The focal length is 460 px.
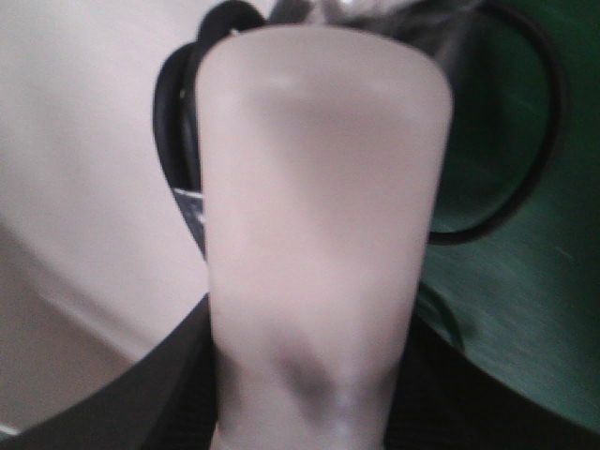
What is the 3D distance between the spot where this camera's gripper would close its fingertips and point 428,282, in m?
0.05

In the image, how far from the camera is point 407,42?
118 millimetres

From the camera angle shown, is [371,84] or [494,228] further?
[494,228]

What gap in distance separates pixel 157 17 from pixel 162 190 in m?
0.06

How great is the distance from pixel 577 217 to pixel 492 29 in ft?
0.18

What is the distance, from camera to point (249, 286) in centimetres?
9.3

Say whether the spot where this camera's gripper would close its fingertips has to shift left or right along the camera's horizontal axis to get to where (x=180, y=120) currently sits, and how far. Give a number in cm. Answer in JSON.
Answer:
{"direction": "left", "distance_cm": 2.8}

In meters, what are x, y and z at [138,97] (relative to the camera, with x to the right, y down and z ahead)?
(-0.052, -0.036, 0.149)

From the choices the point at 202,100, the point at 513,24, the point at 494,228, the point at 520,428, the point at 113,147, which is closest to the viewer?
the point at 520,428

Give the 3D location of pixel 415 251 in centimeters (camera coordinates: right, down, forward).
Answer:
(2.3, 0.9, 9.5)

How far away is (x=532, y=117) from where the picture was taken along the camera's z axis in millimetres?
122

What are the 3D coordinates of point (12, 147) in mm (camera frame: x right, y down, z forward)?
(-107, -23, 174)

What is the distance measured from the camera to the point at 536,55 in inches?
4.56

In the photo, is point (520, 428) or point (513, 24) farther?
point (513, 24)

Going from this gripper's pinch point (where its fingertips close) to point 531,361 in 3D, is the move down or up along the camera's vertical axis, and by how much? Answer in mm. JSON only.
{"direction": "down", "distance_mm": 19}

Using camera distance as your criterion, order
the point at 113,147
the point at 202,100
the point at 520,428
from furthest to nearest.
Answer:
the point at 113,147 > the point at 202,100 > the point at 520,428

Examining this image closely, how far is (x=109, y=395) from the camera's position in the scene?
0.243ft

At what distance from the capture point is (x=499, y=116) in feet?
0.41

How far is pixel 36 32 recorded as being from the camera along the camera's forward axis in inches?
5.94

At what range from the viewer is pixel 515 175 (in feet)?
0.42

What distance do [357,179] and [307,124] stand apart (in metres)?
0.01

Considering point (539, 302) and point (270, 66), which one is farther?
point (539, 302)

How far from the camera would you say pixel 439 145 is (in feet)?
0.29

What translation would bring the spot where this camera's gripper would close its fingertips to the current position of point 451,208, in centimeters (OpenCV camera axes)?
(4.4, -3.0, 1.8)

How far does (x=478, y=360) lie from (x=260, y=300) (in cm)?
9.8

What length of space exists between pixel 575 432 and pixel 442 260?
83mm
